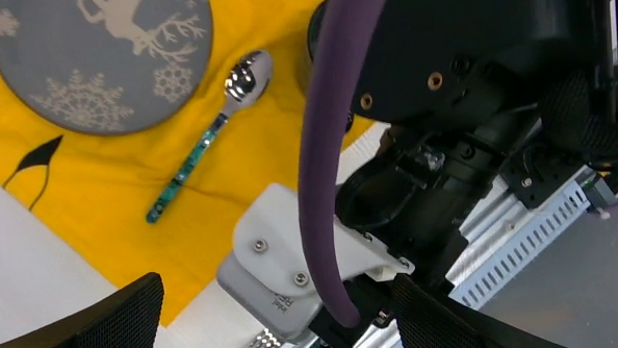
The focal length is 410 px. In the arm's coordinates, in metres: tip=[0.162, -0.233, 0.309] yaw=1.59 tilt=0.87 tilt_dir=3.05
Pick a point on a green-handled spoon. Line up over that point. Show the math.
Green-handled spoon: at (247, 82)
Spot straight below the gripper: (276, 283)
Gap right in the picture ~ 0.002 m
Gap up in the picture ~ 0.165 m
Picture right, in the arm's axes = (cos(yaw), sin(yaw)) = (cos(1.59), sin(1.59)) = (-0.019, 1.000)
Picture up, in the arm's axes = (-sin(yaw), cos(yaw)) = (-1.000, -0.019)
Move = gap right * picture right + gap up * picture up = 0.002 * (-0.019, 1.000) + 0.165 * (-1.000, -0.019) = (-0.165, -0.001) m
Goal = tip + move = (0.162, -0.233) + (-0.165, -0.001) = (-0.003, -0.234) m
Length of the move = sqrt((-0.165)**2 + (-0.001)**2) = 0.165 m
Lined up to begin with (within 0.02 m)? 0.165 >= 0.02, so no
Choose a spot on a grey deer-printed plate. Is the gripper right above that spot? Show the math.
Grey deer-printed plate: at (103, 56)
Spot straight below the gripper: (276, 283)
Gap right in the picture ~ -0.140 m
Gap up in the picture ~ 0.191 m
Picture right, in the arm's axes = (cos(yaw), sin(yaw)) = (cos(1.59), sin(1.59)) = (-0.019, 1.000)
Picture up, in the arm's axes = (-sin(yaw), cos(yaw)) = (-1.000, -0.019)
Move = gap right * picture right + gap up * picture up = -0.140 * (-0.019, 1.000) + 0.191 * (-1.000, -0.019) = (-0.188, -0.144) m
Goal = tip + move = (0.162, -0.233) + (-0.188, -0.144) = (-0.026, -0.377) m
Length of the move = sqrt((-0.188)**2 + (-0.144)**2) = 0.237 m
Lined up (within 0.02 m)? 0.237 >= 0.02, so no
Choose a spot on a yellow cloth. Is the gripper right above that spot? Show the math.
Yellow cloth: at (105, 179)
Spot straight below the gripper: (276, 283)
Gap right in the picture ~ -0.140 m
Gap up in the picture ~ 0.068 m
Picture right, in the arm's axes = (cos(yaw), sin(yaw)) = (cos(1.59), sin(1.59)) = (-0.019, 1.000)
Picture up, in the arm's axes = (-sin(yaw), cos(yaw)) = (-1.000, -0.019)
Move = gap right * picture right + gap up * picture up = -0.140 * (-0.019, 1.000) + 0.068 * (-1.000, -0.019) = (-0.065, -0.141) m
Goal = tip + move = (0.162, -0.233) + (-0.065, -0.141) = (0.097, -0.374) m
Length of the move = sqrt((-0.065)**2 + (-0.141)**2) = 0.155 m
Lined up (within 0.02 m)? 0.155 >= 0.02, so no
